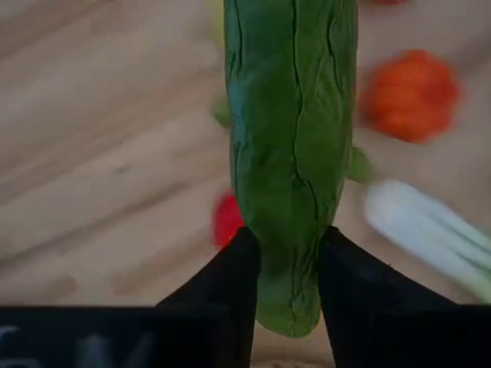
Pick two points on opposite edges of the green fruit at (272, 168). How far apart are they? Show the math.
Real span ~ 3.3 cm
Edges: (231, 168), (346, 168)
Span in the image = 346 - 231 = 115 px
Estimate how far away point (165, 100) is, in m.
0.311
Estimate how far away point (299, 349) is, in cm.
38.8
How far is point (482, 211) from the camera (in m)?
0.362
